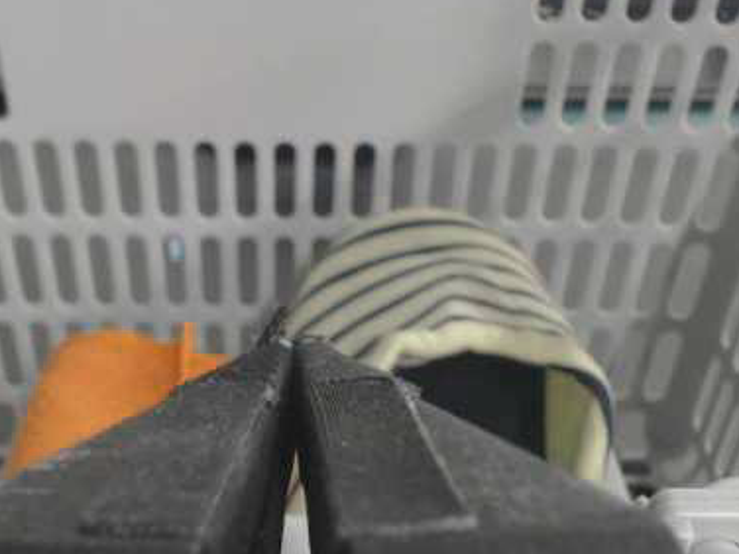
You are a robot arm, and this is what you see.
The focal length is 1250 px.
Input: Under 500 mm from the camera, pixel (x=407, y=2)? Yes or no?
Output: Yes.
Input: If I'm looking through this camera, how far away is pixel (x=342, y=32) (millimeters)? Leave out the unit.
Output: 402
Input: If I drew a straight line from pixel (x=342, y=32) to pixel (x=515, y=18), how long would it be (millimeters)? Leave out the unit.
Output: 55
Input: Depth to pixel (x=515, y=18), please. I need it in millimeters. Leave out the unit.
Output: 404
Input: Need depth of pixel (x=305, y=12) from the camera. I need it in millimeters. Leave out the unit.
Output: 396
